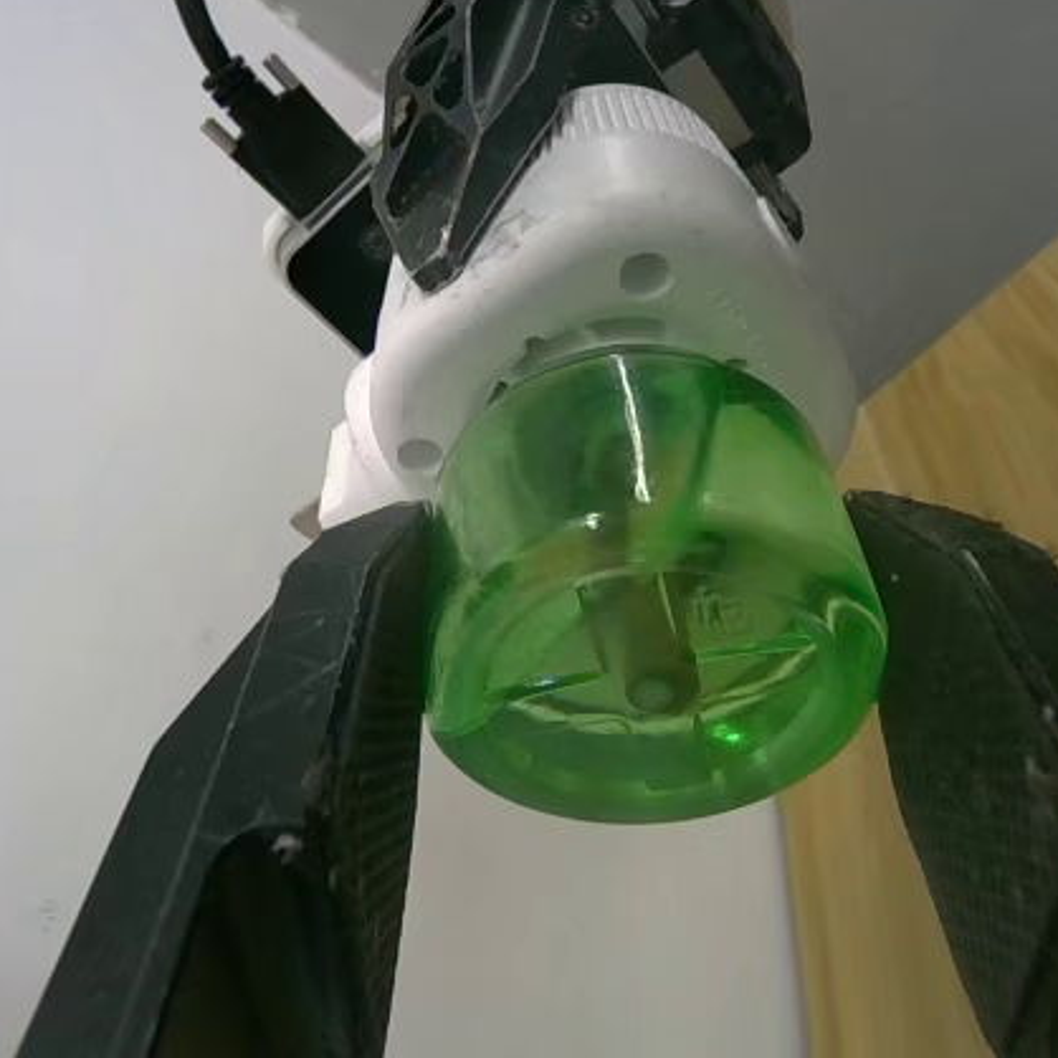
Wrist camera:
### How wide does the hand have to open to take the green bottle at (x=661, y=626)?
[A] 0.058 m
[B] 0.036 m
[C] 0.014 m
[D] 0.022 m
[B] 0.036 m

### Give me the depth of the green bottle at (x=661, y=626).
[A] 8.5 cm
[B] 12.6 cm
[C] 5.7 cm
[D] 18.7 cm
[A] 8.5 cm

